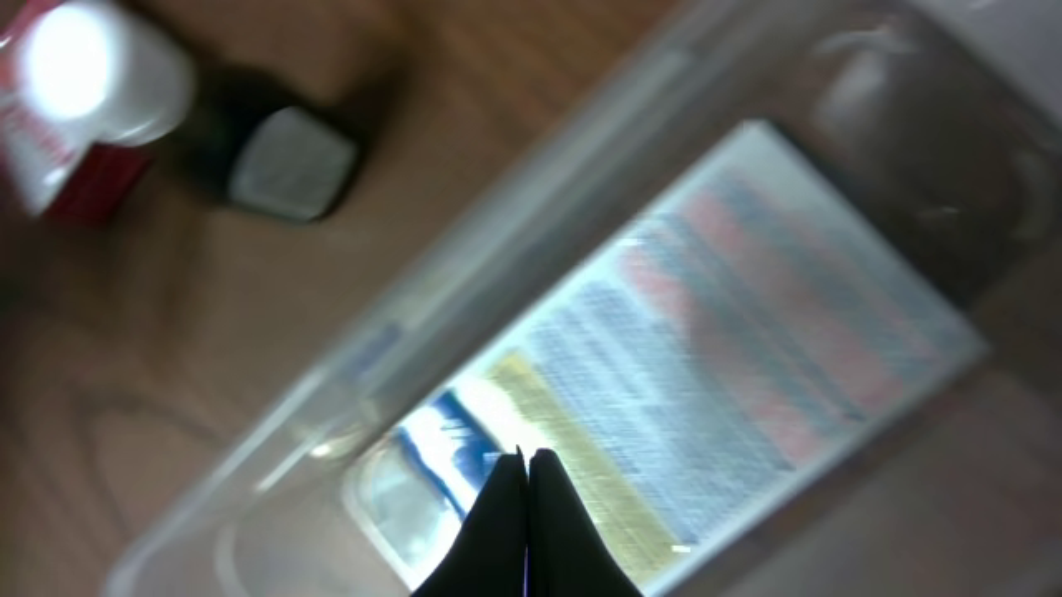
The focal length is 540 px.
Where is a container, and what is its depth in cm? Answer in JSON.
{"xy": [765, 218], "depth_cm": 17.4}
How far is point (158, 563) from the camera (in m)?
0.24
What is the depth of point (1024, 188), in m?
0.19
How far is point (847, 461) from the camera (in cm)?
19.9
